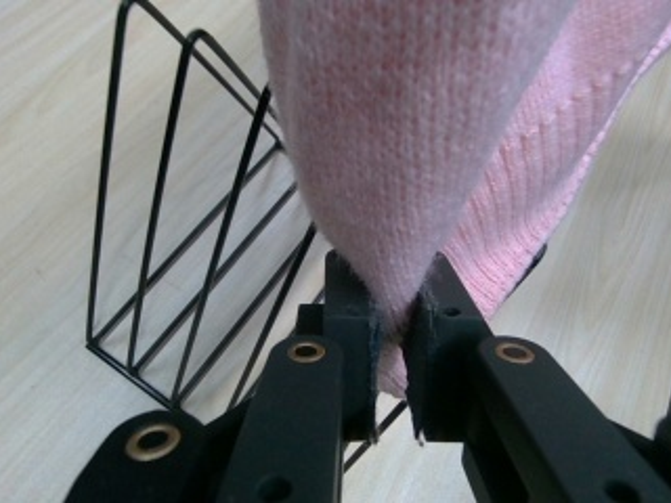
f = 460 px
From where this photo was taken, how far away is the spot at <470, 61>? Reply in plain English. The spot at <470, 61> lies at roughly 5.9 cm from the camera.
quick q: the spot at <319, 340> farther from cam than the spot at <189, 392>? nope
What distance separates the spot at <97, 330> from the camera? Reply in plain English. In camera coordinates, the spot at <97, 330> has a depth of 28.0 cm.
Which has the larger depth value, the spot at <472, 457> or the spot at <45, 281>? Reply in plain English. Depth comparison of the spot at <472, 457> and the spot at <45, 281>: the farther is the spot at <45, 281>.
Give an estimate of the distance between the spot at <470, 61> and the spot at <472, 457>. Reply in plain English. Taking depth into account, the spot at <470, 61> and the spot at <472, 457> are 6.2 cm apart.
How far away from the viewer does the spot at <663, 372> sit? Reply in plain English. The photo places the spot at <663, 372> at a depth of 31.8 cm.
The spot at <97, 330> to the spot at <663, 372>, how far? Reply in plain English. The direct distance between the spot at <97, 330> and the spot at <663, 372> works out to 38.3 cm.
